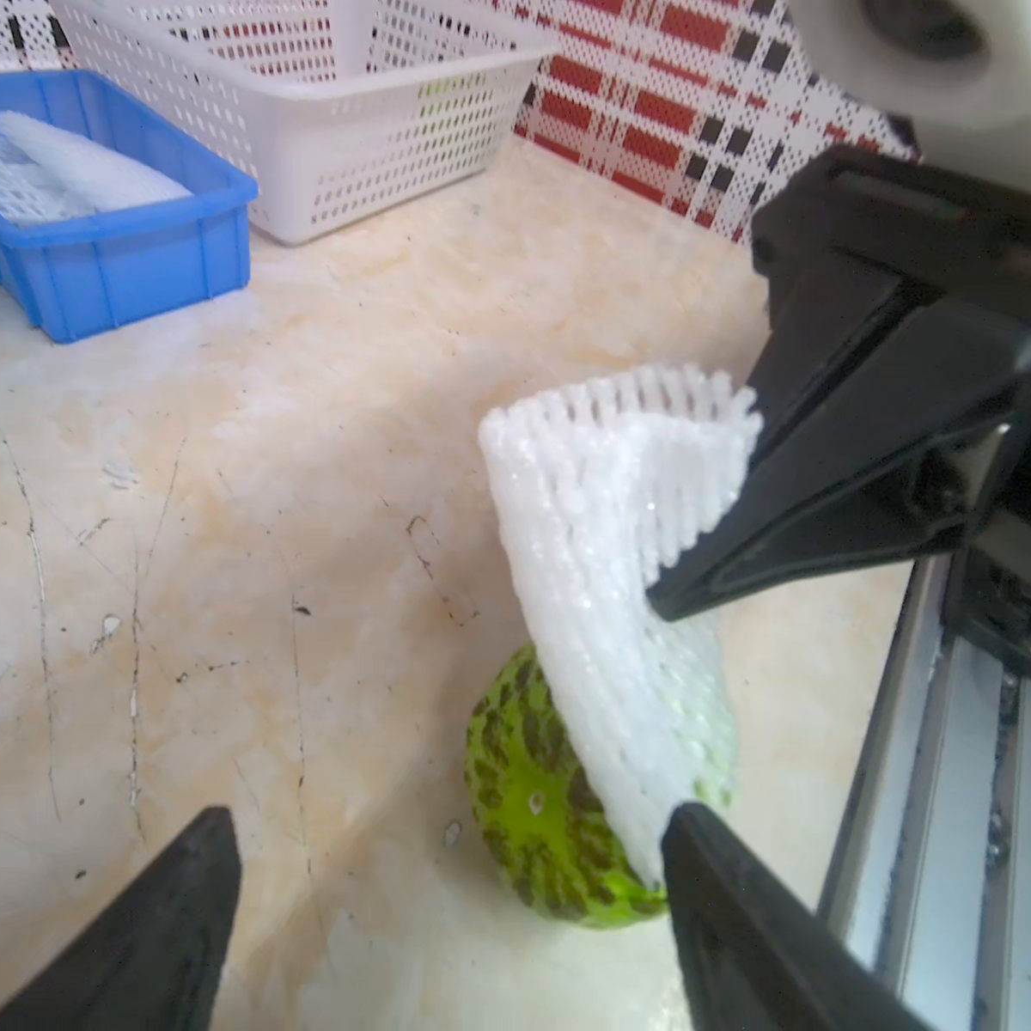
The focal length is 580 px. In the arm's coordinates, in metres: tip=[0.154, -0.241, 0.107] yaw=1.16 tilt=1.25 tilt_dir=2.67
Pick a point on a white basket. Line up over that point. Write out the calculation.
White basket: at (357, 101)
Where the gripper would land: (392, 955)
Offset right in the image ≈ -0.057 m
Offset up in the image ≈ 0.388 m
Image right, in the arm's axes = (cos(yaw), sin(yaw)) = (cos(1.16), sin(1.16)) = (0.399, 0.917)
Image up, in the arm's axes = (-sin(yaw), cos(yaw)) = (-0.917, 0.399)
Move = offset right * image right + offset up * image up = -0.057 * (0.399, 0.917) + 0.388 * (-0.917, 0.399) = (-0.379, 0.103) m
Target = tip + move = (0.154, -0.241) + (-0.379, 0.103) = (-0.225, -0.138) m
Distance to move = sqrt((-0.379)^2 + 0.103^2) = 0.393 m
Already lined up (within 0.02 m)? 0.393 >= 0.02, so no
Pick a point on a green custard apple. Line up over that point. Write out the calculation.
Green custard apple: at (558, 850)
Where the gripper would land: (392, 955)
Offset right in the image ≈ 0.037 m
Offset up in the image ≈ 0.014 m
Image right, in the arm's axes = (cos(yaw), sin(yaw)) = (cos(1.16), sin(1.16)) = (0.399, 0.917)
Image up, in the arm's axes = (-sin(yaw), cos(yaw)) = (-0.917, 0.399)
Move = offset right * image right + offset up * image up = 0.037 * (0.399, 0.917) + 0.014 * (-0.917, 0.399) = (0.002, 0.040) m
Target = tip + move = (0.154, -0.241) + (0.002, 0.040) = (0.156, -0.201) m
Distance to move = sqrt(0.002^2 + 0.040^2) = 0.040 m
Already lined up (within 0.02 m)? 0.040 >= 0.02, so no
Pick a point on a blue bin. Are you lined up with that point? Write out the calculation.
Blue bin: at (94, 273)
Where the gripper would land: (392, 955)
Offset right in the image ≈ -0.173 m
Offset up in the image ≈ 0.256 m
Image right, in the arm's axes = (cos(yaw), sin(yaw)) = (cos(1.16), sin(1.16)) = (0.399, 0.917)
Image up, in the arm's axes = (-sin(yaw), cos(yaw)) = (-0.917, 0.399)
Move = offset right * image right + offset up * image up = -0.173 * (0.399, 0.917) + 0.256 * (-0.917, 0.399) = (-0.304, -0.056) m
Target = tip + move = (0.154, -0.241) + (-0.304, -0.056) = (-0.150, -0.297) m
Distance to move = sqrt((-0.304)^2 + (-0.056)^2) = 0.309 m
Lined up (within 0.02 m)? 0.309 >= 0.02, so no
